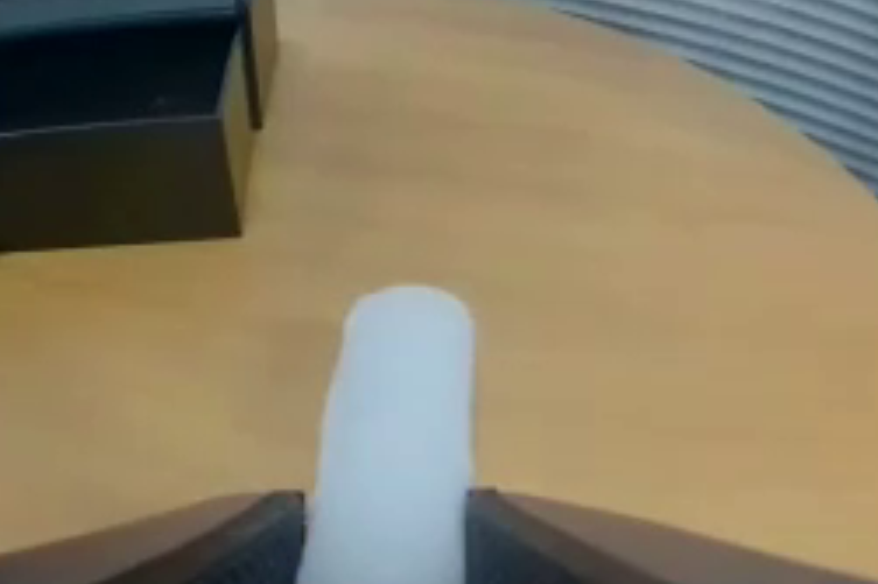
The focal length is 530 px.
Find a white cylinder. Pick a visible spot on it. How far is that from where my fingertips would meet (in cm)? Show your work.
Where the fingertips would meet: at (349, 493), depth ≈ 10.7 cm
White cylinder: at (390, 473), depth ≈ 10.0 cm
Forward = object depth − fingertip depth = 10.0 − 10.7 = -0.7 cm
Right of the fingertips ≈ 0.8 cm
Down from the fingertips ≈ -0.8 cm
Straight-line distance = √(forward² + right² + down²) = √((-0.7)² + 0.8² + (-0.8)²) = 1.3 cm
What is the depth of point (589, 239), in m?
0.227
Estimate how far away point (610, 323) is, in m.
0.187
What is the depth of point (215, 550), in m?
0.074
